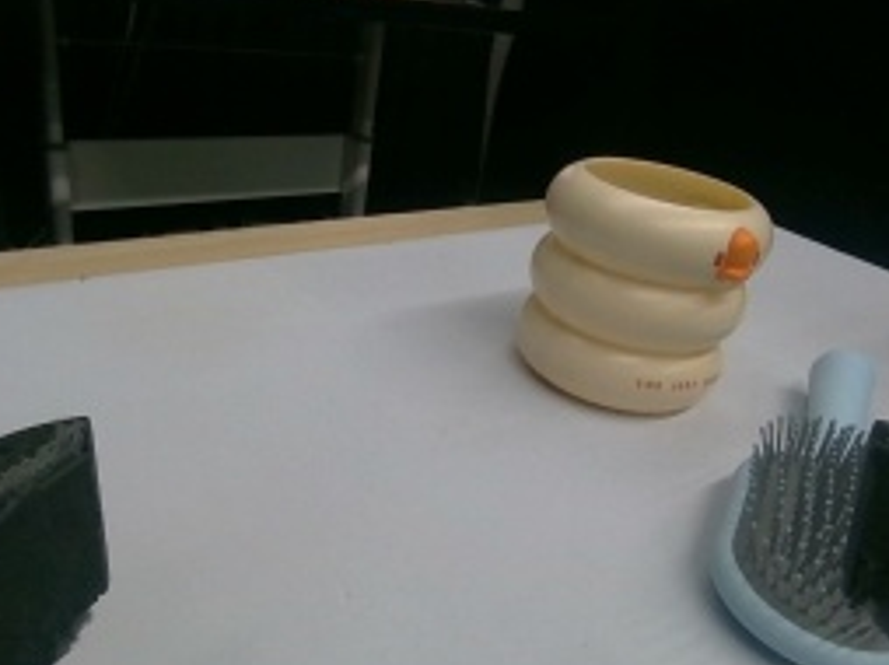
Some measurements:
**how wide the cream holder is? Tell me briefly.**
Maybe 9.8 cm.

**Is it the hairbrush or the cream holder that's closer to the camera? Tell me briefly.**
Should be the hairbrush.

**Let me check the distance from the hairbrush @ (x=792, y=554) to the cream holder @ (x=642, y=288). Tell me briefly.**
Roughly 13.0 cm in a straight line.

